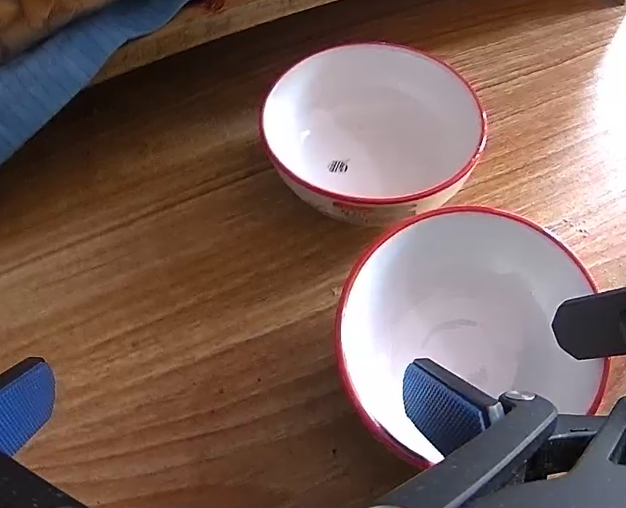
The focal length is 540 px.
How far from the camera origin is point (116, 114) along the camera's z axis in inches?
10.42

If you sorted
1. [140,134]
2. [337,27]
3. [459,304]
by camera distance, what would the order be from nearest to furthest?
1. [459,304]
2. [140,134]
3. [337,27]

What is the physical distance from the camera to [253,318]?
202 mm

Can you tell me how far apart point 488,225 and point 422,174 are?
4.9cm

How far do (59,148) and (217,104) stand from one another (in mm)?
85

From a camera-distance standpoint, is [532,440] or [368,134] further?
[368,134]

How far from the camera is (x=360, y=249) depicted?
0.705 ft

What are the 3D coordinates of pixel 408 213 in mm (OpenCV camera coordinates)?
(34, -14, 190)

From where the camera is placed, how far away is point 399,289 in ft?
0.56

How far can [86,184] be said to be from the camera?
0.24m

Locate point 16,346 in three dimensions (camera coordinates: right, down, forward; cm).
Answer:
(-12.1, 3.9, 19.8)

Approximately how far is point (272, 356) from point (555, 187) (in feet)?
0.47

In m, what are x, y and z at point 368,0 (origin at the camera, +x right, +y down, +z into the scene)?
(0.038, -0.151, 0.302)

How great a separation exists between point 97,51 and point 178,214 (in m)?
0.08

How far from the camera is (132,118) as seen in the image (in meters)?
0.26

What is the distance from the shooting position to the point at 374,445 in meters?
0.17

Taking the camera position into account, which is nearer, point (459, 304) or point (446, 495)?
point (446, 495)

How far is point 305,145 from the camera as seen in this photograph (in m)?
0.22

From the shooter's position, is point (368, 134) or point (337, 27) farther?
point (337, 27)

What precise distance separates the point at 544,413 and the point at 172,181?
191mm

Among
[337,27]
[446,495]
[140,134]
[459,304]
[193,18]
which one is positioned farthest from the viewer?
[337,27]

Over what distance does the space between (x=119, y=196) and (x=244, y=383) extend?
107mm

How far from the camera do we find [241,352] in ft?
0.64
